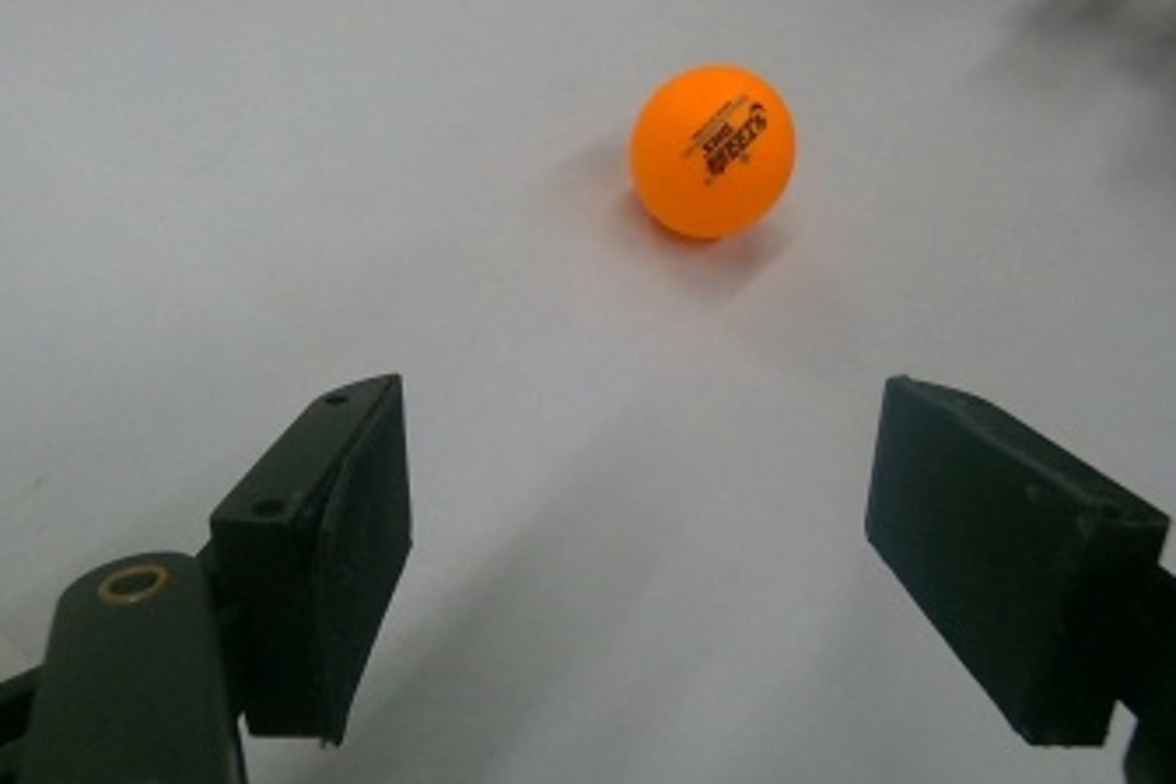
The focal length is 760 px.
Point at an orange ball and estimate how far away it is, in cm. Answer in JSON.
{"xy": [715, 131], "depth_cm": 16.8}
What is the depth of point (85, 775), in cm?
4.7
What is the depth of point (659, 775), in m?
0.129
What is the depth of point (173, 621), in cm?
6.2
